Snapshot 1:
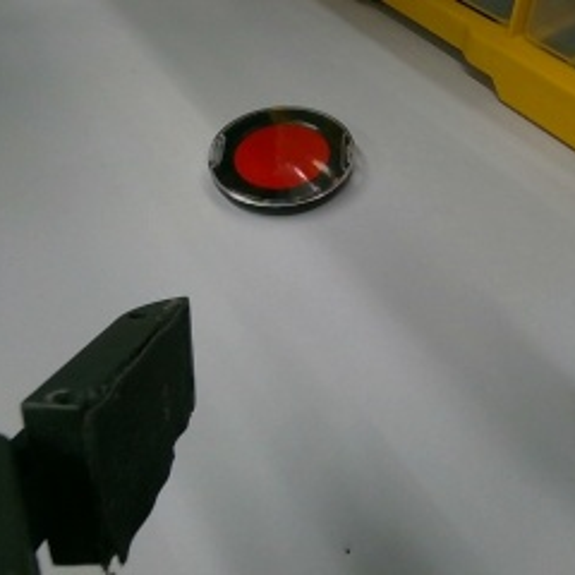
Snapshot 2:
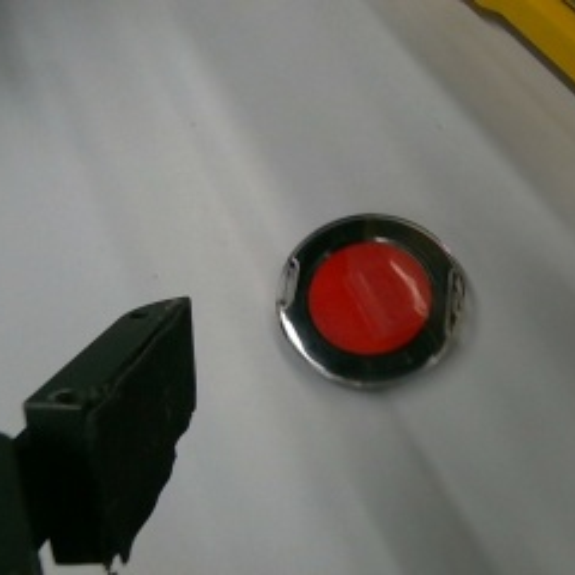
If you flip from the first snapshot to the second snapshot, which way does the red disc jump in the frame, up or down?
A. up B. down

B.

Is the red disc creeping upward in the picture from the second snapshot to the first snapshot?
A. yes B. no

A.

